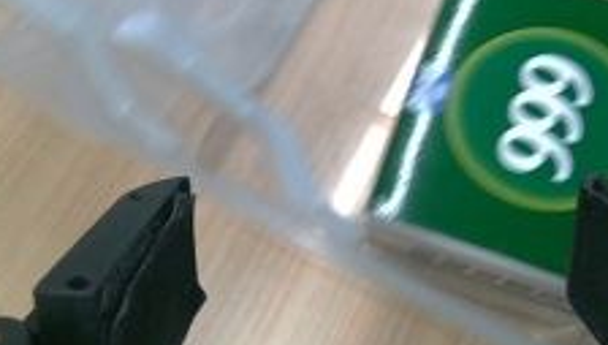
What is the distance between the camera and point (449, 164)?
0.512 feet

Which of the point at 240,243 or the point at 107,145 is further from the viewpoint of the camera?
the point at 107,145

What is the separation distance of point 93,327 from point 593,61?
14.7 centimetres

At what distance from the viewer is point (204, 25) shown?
10.97 inches

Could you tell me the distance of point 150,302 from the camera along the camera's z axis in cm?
8.3

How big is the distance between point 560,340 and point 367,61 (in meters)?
0.138

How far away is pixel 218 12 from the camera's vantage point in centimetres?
28.0

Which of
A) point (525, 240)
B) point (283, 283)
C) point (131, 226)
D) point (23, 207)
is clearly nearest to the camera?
point (131, 226)

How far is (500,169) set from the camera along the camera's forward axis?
15.4 cm

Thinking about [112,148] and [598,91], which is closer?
[598,91]

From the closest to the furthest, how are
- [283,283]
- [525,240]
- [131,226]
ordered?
[131,226] < [525,240] < [283,283]

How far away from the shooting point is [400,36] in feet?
0.862

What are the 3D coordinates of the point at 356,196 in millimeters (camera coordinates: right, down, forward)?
(22, 10, 242)

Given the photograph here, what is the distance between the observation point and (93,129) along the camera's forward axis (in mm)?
268

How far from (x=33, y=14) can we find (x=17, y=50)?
0.79 inches

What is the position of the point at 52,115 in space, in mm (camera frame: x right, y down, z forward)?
(-115, -26, 273)

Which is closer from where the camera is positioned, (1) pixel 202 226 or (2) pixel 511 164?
(2) pixel 511 164

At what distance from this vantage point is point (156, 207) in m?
0.090

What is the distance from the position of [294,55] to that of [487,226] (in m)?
0.144

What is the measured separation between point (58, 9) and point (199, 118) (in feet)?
0.319

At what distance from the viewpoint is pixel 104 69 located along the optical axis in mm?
278

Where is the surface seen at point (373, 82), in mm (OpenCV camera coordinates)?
(30, -39, 257)

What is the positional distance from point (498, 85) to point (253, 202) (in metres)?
0.120
